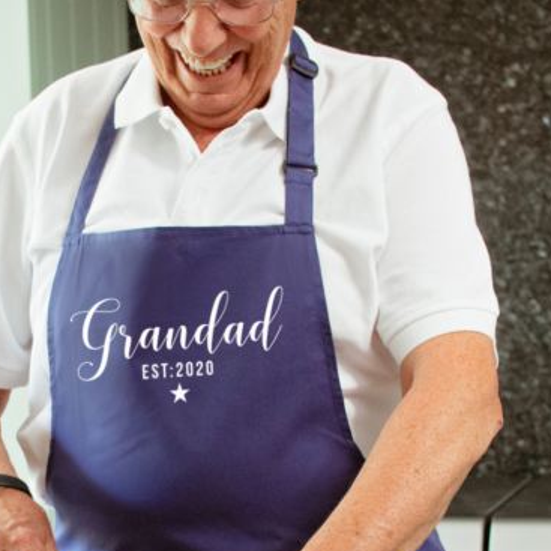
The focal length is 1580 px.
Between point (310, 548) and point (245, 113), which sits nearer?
point (310, 548)

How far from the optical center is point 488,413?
4.21 ft

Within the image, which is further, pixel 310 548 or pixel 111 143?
pixel 111 143

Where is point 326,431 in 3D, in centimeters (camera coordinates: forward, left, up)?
(134, -4, -13)

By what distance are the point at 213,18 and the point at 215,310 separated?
245 mm

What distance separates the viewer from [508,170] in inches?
96.3

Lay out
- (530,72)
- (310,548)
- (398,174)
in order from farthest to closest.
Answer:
1. (530,72)
2. (398,174)
3. (310,548)

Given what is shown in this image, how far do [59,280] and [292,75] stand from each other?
277 millimetres

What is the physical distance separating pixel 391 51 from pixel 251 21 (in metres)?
1.19

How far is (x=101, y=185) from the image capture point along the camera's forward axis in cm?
142

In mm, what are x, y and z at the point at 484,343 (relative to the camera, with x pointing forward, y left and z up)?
(1300, -171, -56)

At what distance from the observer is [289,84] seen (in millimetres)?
1418

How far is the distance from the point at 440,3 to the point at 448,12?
19mm

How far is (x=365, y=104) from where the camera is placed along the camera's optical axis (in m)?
1.40

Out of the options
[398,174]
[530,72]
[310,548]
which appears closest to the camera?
[310,548]

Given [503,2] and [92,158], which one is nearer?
[92,158]

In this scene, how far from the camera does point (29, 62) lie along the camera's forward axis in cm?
215

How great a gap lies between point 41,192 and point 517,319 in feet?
3.86

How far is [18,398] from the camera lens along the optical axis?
2193mm

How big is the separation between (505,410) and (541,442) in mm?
80

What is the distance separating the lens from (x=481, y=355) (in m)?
1.29

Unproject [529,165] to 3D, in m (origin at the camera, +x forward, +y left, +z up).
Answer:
(2.44, -0.39, 0.17)

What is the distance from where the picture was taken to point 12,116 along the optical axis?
2.16 meters
